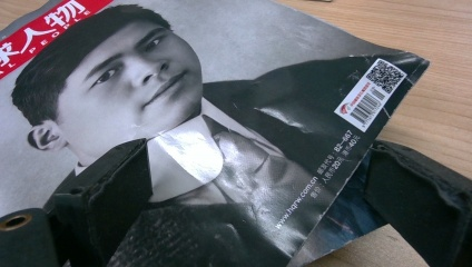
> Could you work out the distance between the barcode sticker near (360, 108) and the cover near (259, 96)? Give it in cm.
About 4.3cm.
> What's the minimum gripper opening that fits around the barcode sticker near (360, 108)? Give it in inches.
About 0.5in.
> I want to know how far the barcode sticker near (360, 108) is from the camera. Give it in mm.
About 103mm.
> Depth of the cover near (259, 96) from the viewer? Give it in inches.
About 4.4in.
